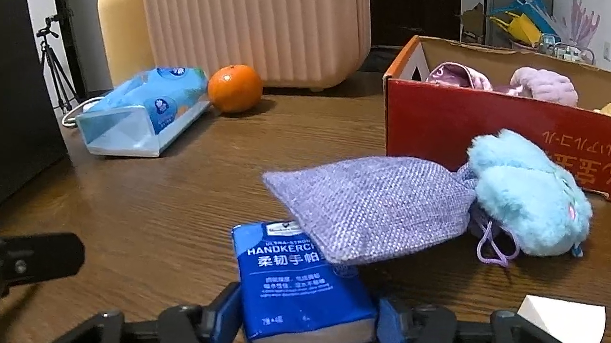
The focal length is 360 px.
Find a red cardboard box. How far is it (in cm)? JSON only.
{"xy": [584, 136], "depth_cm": 20.1}
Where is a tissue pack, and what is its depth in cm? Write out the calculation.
Location: (305, 305)
Edges: (242, 296), (359, 279)
Size in pixels = √((359 − 242)² + (296 − 279)²) = 118 px
True size ≈ 4.5 cm
Depth = focal length × true size / size in pixels = 360 × 4.5 / 118 = 13.7 cm
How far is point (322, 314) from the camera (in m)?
0.125
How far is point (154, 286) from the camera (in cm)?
19.2
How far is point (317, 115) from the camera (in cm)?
38.3
